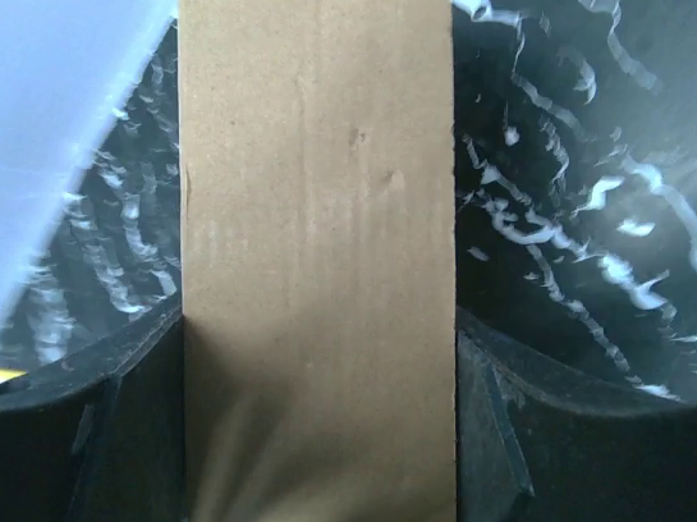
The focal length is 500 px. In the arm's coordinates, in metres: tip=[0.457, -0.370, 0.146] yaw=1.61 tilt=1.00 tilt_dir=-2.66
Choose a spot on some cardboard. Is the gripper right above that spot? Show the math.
Cardboard: at (316, 26)
Going straight down, the gripper lands at: (463, 270)
Gap right in the image ≈ 0.025 m (as if seen from straight overhead; perspective puts the point's pixel left of the landing spot)
Gap up in the image ≈ 0.062 m
Image right, in the arm's axes = (cos(yaw), sin(yaw)) = (cos(1.61), sin(1.61)) = (-0.039, 0.999)
Image up, in the arm's axes = (-sin(yaw), cos(yaw)) = (-0.999, -0.039)
Move = gap right × image right + gap up × image up = 0.025 × (-0.039, 0.999) + 0.062 × (-0.999, -0.039) = (-0.063, 0.023) m
Goal = tip + move = (0.457, -0.370) + (-0.063, 0.023) = (0.394, -0.347) m
Distance to move = √((-0.063)² + 0.023²) = 0.067 m
Lined up (within 0.02 m)? 0.067 ≥ 0.02, so no
